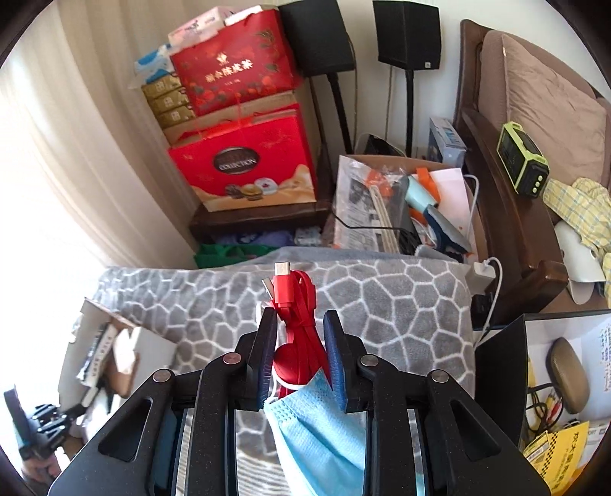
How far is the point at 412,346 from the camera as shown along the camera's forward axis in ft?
0.62

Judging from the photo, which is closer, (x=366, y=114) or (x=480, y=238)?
(x=480, y=238)

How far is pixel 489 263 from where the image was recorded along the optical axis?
342 mm

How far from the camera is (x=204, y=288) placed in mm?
274

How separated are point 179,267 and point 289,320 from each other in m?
0.61

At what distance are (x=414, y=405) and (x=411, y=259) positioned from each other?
220 millimetres

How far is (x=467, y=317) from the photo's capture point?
0.616ft

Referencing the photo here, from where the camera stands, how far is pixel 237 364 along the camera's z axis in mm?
72

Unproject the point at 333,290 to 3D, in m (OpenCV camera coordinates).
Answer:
(0.035, 0.039, 0.240)

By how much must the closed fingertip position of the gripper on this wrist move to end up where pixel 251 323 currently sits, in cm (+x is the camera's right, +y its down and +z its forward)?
(-5.2, 3.7, 10.7)

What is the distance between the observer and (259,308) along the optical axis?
0.24m

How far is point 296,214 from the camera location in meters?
0.59

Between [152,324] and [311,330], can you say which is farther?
[152,324]

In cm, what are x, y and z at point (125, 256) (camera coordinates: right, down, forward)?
(-40.5, 0.7, 43.8)

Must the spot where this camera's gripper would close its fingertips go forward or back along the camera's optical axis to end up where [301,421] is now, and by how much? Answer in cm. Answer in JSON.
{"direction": "back", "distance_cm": 3.5}

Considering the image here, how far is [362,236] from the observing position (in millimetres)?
460

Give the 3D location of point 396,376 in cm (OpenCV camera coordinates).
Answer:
(3.1, 4.0, 6.4)

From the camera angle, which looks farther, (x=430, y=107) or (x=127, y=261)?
(x=430, y=107)

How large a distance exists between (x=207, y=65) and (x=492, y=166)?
0.68 metres

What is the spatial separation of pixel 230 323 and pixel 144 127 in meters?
0.59

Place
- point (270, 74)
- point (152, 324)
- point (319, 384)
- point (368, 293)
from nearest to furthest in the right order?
point (319, 384)
point (368, 293)
point (152, 324)
point (270, 74)

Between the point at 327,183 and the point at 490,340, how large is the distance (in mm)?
545

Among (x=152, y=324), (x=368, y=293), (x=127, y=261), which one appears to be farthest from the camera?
(x=127, y=261)

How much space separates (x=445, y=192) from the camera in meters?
0.51

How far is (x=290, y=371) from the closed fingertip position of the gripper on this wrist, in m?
0.03

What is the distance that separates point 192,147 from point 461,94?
0.86 meters

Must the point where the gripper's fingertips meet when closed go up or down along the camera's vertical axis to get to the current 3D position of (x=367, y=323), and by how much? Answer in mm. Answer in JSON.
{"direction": "down", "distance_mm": 31}
